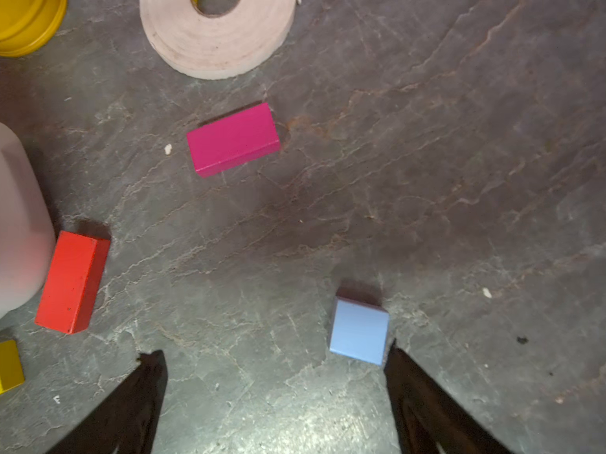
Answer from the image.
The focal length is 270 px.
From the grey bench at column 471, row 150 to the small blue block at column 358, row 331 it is 13 centimeters.
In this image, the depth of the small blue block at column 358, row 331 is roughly 15 centimeters.
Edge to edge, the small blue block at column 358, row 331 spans 3 centimeters.
